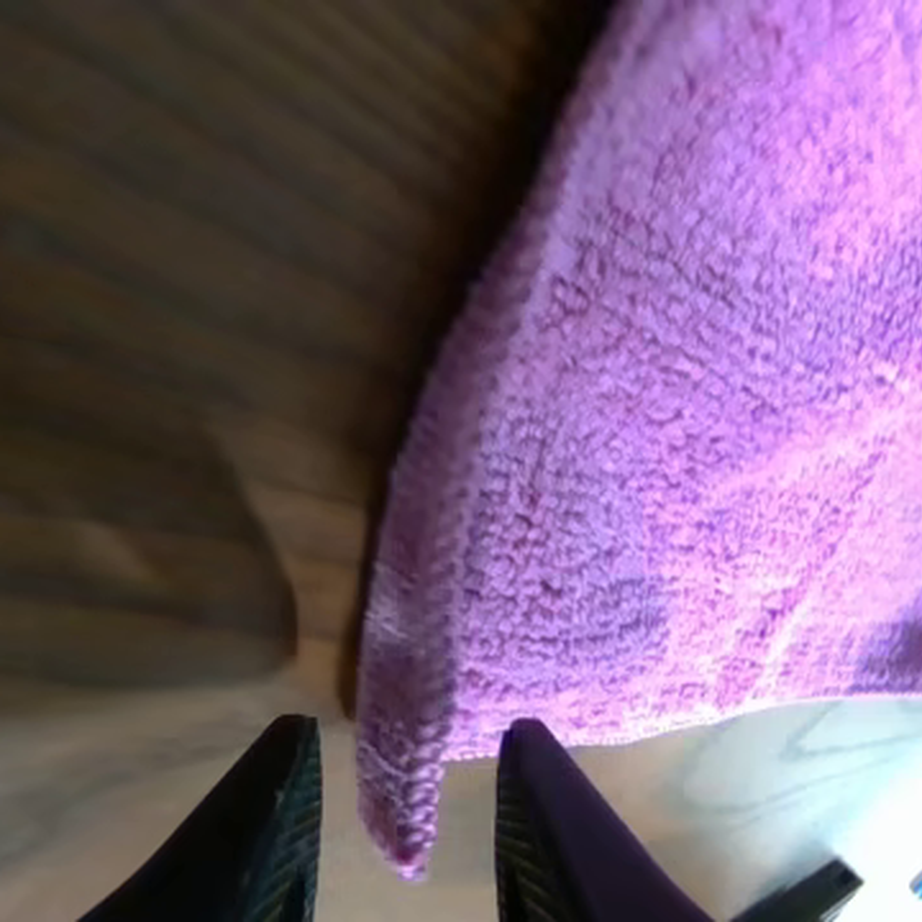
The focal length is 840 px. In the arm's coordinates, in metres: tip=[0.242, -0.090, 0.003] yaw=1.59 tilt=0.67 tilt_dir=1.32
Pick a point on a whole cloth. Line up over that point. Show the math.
Whole cloth: pixel (854, 244)
Where the gripper would land: (340, 693)
Offset right in the image ≈ 0.099 m
Offset up in the image ≈ 0.035 m
Image right, in the arm's axes = (cos(yaw), sin(yaw)) = (cos(1.59), sin(1.59)) = (-0.019, 1.000)
Image up, in the arm's axes = (-sin(yaw), cos(yaw)) = (-1.000, -0.019)
Move = offset right × image right + offset up × image up = 0.099 × (-0.019, 1.000) + 0.035 × (-1.000, -0.019) = (-0.037, 0.098) m
Target = tip + move = (0.242, -0.090) + (-0.037, 0.098) = (0.205, 0.008) m
Distance to move = √((-0.037)² + 0.098²) = 0.105 m
Lined up to begin with (within 0.02 m)? 0.105 ≥ 0.02, so no
